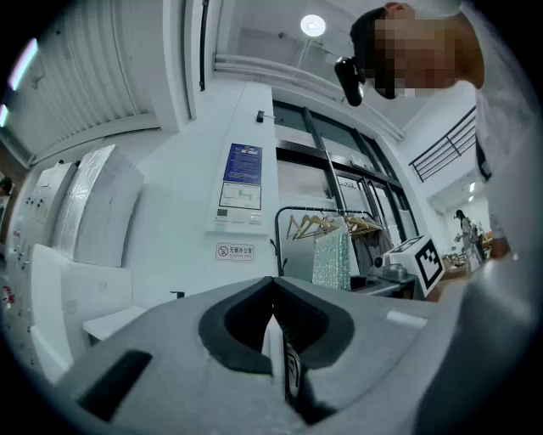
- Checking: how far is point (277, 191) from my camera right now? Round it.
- 105cm.
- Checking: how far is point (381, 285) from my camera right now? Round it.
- 11cm.
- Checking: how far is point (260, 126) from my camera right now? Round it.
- 136cm.
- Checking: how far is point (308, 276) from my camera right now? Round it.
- 101cm.
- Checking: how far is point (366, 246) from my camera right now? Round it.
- 102cm.
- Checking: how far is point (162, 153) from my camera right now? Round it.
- 93cm.
